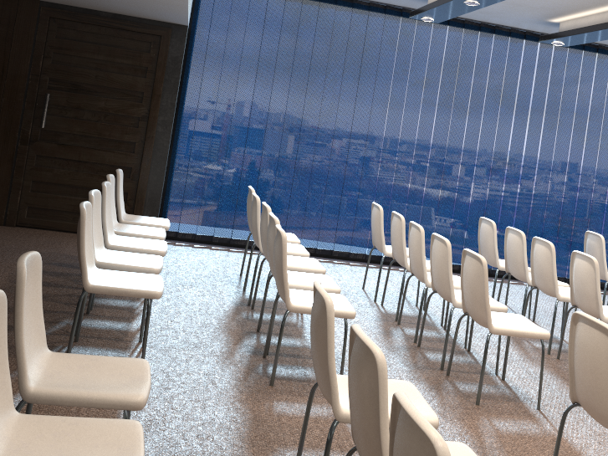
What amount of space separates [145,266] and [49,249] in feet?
8.90

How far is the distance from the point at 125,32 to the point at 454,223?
453cm

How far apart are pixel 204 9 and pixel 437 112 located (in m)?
3.08

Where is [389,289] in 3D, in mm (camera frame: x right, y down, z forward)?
(887, 619, 7780)

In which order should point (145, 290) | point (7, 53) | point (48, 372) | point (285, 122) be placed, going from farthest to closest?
point (285, 122)
point (7, 53)
point (145, 290)
point (48, 372)

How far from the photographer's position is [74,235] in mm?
8155

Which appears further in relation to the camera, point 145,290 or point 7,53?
point 7,53

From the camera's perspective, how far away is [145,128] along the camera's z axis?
26.8 feet

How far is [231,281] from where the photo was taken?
707 centimetres

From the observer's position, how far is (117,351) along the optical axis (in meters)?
4.73

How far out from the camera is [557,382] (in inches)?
213

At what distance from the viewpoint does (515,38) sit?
8.89 metres

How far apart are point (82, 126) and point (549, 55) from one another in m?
5.73

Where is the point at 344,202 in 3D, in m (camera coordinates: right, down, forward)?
(0.48, -0.31, 8.87)

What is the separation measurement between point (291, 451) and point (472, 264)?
1.77 metres

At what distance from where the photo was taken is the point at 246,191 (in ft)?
28.5

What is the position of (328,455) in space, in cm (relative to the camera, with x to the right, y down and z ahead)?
(10, 85, 297)

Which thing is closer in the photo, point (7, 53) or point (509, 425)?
point (509, 425)

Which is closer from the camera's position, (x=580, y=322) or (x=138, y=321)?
(x=580, y=322)

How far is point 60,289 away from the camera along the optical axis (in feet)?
19.5

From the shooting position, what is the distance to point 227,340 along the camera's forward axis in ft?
17.3

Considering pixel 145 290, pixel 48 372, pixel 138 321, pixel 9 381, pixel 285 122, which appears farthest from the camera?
pixel 285 122

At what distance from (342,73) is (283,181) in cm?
148
